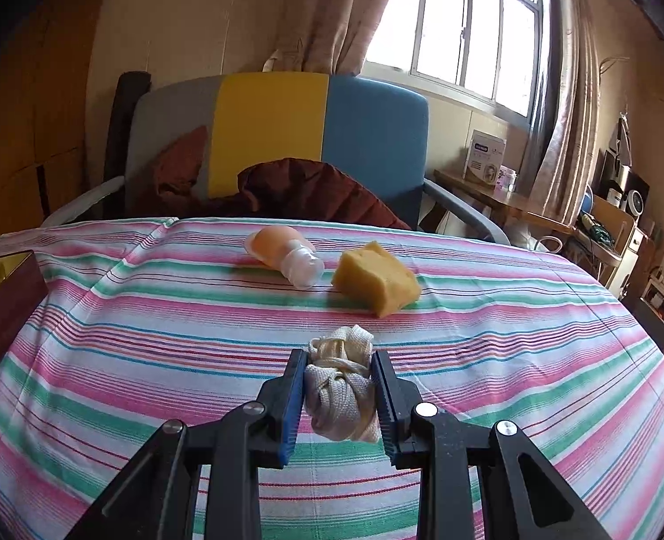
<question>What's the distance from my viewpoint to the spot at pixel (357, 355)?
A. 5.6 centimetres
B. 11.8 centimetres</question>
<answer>B</answer>
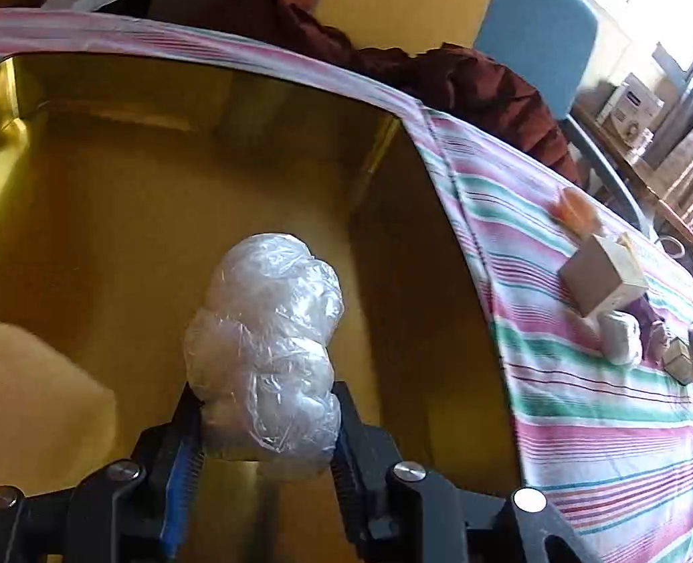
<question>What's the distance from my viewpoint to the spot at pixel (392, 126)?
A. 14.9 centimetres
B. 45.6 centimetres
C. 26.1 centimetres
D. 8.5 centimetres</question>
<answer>C</answer>
